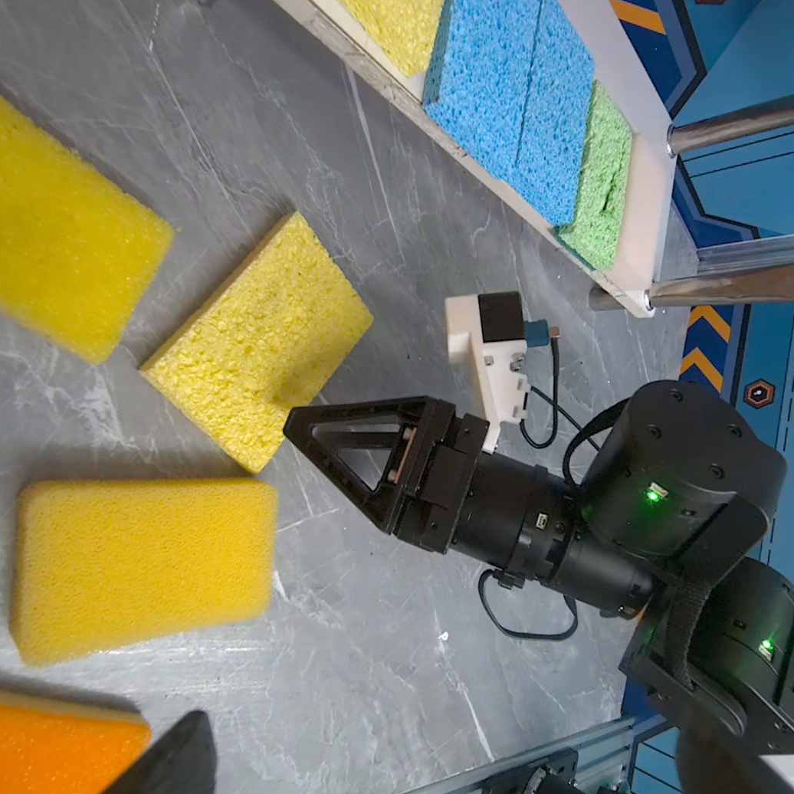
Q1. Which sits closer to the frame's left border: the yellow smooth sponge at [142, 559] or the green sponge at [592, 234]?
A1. the yellow smooth sponge

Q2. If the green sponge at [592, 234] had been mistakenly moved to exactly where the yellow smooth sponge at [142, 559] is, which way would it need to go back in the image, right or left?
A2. right

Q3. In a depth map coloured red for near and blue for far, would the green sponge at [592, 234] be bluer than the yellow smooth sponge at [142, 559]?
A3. yes

